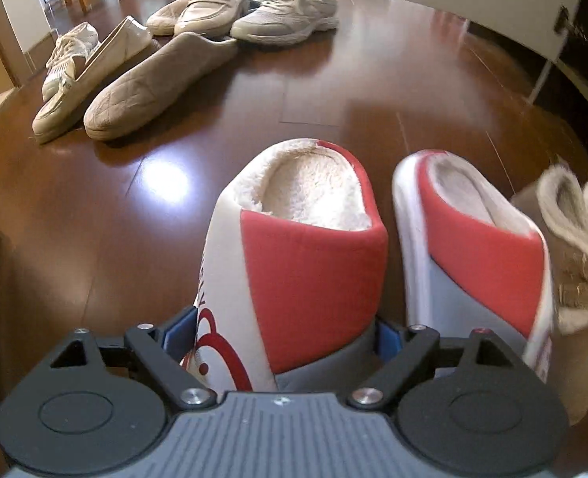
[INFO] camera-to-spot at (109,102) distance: 26cm.
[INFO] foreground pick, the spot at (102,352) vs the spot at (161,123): The spot at (102,352).
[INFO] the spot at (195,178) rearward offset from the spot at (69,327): 8cm.
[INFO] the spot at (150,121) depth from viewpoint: 32cm.
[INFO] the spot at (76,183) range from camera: 27cm.
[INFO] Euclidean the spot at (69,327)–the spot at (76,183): 17cm.
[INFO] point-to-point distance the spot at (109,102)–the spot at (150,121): 7cm.
